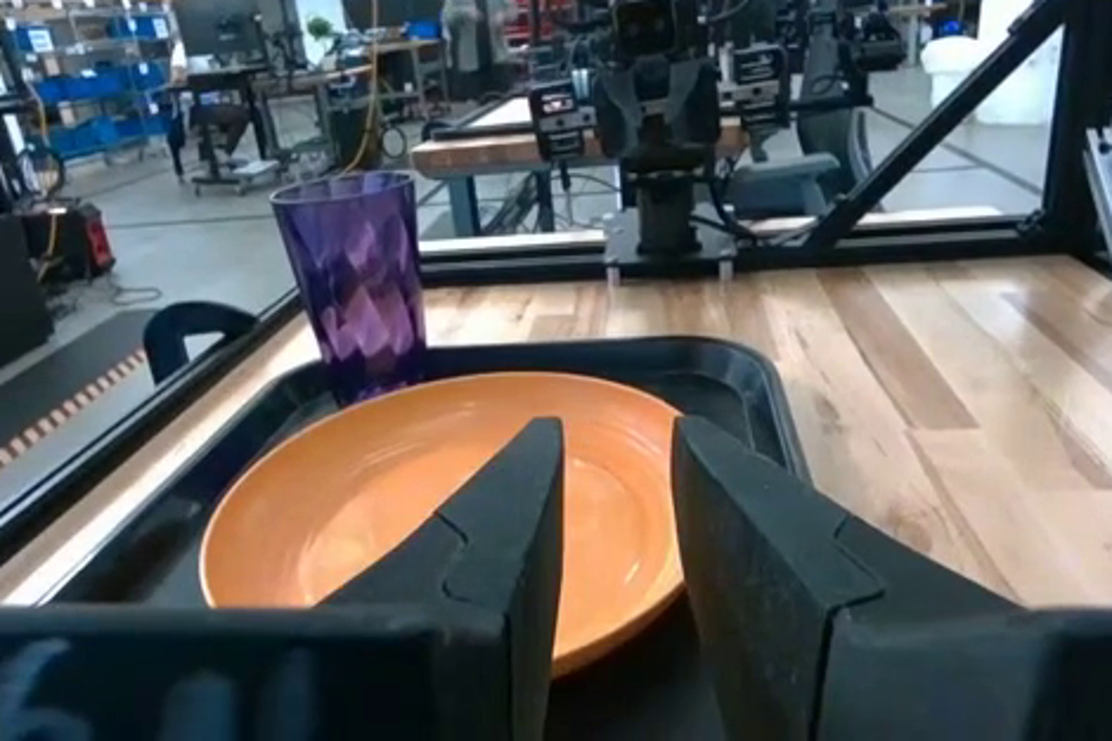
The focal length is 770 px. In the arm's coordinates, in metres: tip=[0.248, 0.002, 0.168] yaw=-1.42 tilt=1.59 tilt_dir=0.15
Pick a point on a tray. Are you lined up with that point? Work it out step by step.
Tray: pixel (632, 697)
Spot straight below the gripper: below the picture
Gap right in the picture ≈ -0.001 m
Gap up in the picture ≈ 0.130 m
Picture right, in the arm's axes = (cos(yaw), sin(yaw)) = (cos(-1.42), sin(-1.42)) = (0.150, -0.989)
Picture up, in the arm's axes = (-sin(yaw), cos(yaw)) = (0.989, 0.150)
Move = gap right × picture right + gap up × picture up = -0.001 × (0.150, -0.989) + 0.130 × (0.989, 0.150) = (0.128, 0.020) m
Target = tip + move = (0.248, 0.002) + (0.128, 0.020) = (0.376, 0.022) m
Length of the move = √(0.128² + 0.020²) = 0.130 m
Lined up (within 0.02 m)? 0.130 ≥ 0.02, so no
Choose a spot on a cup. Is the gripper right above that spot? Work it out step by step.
Cup: pixel (348, 223)
Spot straight below the gripper: below the picture
Gap right in the picture ≈ -0.143 m
Gap up in the picture ≈ 0.369 m
Picture right, in the arm's axes = (cos(yaw), sin(yaw)) = (cos(-1.42), sin(-1.42)) = (0.150, -0.989)
Picture up, in the arm's axes = (-sin(yaw), cos(yaw)) = (0.989, 0.150)
Move = gap right × picture right + gap up × picture up = -0.143 × (0.150, -0.989) + 0.369 × (0.989, 0.150) = (0.343, 0.197) m
Target = tip + move = (0.248, 0.002) + (0.343, 0.197) = (0.591, 0.199) m
Length of the move = √(0.343² + 0.197²) = 0.396 m
Lined up (within 0.02 m)? 0.396 ≥ 0.02, so no
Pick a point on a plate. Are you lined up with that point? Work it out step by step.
Plate: pixel (353, 481)
Spot straight below the gripper: below the picture
Gap right in the picture ≈ -0.145 m
Gap up in the picture ≈ 0.288 m
Picture right, in the arm's axes = (cos(yaw), sin(yaw)) = (cos(-1.42), sin(-1.42)) = (0.150, -0.989)
Picture up, in the arm's axes = (-sin(yaw), cos(yaw)) = (0.989, 0.150)
Move = gap right × picture right + gap up × picture up = -0.145 × (0.150, -0.989) + 0.288 × (0.989, 0.150) = (0.263, 0.187) m
Target = tip + move = (0.248, 0.002) + (0.263, 0.187) = (0.511, 0.189) m
Length of the move = √(0.263² + 0.187²) = 0.323 m
Lined up (within 0.02 m)? 0.323 ≥ 0.02, so no
